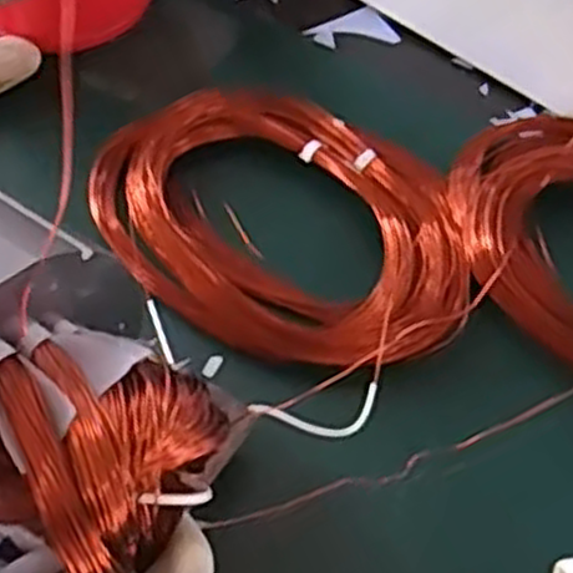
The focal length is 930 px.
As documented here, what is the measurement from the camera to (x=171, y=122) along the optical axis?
45.1 cm

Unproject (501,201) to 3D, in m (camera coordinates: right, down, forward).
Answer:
(0.103, -0.041, 0.441)

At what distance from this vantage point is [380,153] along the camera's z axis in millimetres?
450

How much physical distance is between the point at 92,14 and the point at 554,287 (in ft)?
0.937

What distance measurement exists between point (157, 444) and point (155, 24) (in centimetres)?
36.8

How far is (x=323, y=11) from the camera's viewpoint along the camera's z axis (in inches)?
21.03

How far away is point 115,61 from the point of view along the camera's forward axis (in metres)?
0.508

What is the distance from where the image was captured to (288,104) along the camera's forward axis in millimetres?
450

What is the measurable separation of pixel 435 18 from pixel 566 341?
0.641ft

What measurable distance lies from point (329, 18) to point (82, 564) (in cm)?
39.9

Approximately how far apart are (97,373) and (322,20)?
0.364 m

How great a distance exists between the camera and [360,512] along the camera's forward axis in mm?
376

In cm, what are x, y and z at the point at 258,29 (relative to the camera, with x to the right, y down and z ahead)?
(-1.6, -14.7, 52.1)

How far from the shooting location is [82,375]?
0.703ft

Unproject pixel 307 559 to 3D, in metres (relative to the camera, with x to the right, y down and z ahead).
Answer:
(0.008, 0.107, 0.373)

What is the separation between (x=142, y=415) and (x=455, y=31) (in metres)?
0.351

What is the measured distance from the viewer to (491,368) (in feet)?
1.306

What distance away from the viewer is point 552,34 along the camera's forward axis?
0.450 meters
